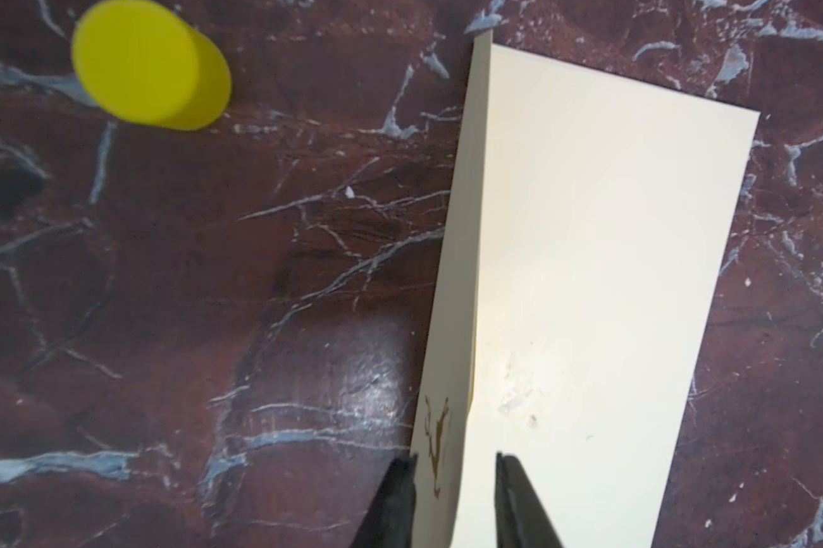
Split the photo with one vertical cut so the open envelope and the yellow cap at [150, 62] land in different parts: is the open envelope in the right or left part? right
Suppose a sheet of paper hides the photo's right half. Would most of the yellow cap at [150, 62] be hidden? no
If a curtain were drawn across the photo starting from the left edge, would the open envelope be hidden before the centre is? no
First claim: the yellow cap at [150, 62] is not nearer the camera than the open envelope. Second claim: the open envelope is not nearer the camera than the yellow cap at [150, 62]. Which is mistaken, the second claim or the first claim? the first claim
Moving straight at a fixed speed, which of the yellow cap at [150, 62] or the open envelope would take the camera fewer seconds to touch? the yellow cap
